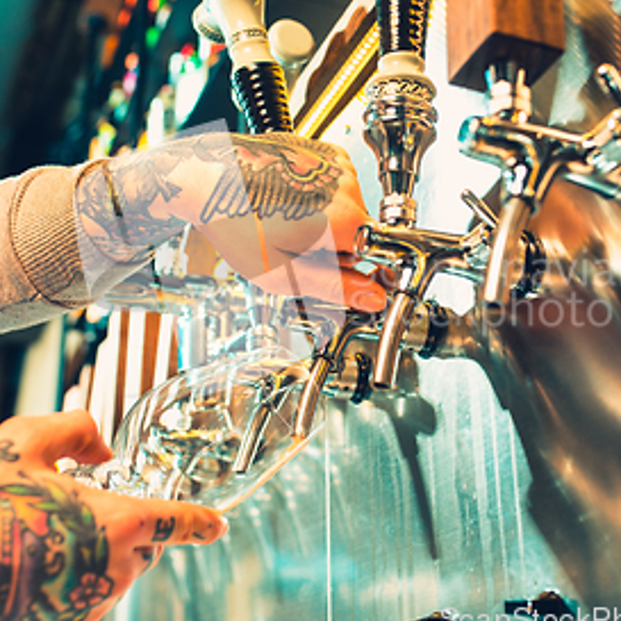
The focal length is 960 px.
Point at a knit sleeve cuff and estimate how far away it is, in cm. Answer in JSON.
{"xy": [48, 235], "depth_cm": 54.8}
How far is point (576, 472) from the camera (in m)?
0.435
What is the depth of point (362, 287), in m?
0.485
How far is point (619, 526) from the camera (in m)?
0.408
